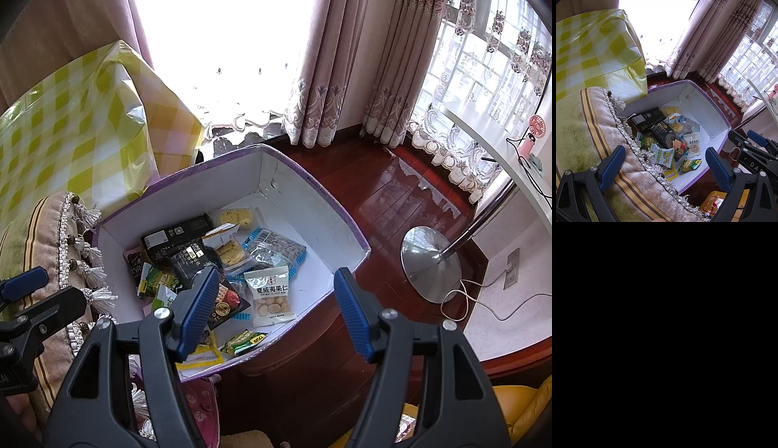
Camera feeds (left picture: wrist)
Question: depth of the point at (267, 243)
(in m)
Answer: 0.35

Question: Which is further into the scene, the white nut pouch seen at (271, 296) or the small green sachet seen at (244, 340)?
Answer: white nut pouch

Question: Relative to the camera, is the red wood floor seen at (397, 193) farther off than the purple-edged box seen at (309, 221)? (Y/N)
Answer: Y

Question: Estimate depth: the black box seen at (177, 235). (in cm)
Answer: 33

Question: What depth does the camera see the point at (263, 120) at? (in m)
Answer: 1.11

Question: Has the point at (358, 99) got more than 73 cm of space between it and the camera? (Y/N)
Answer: Y

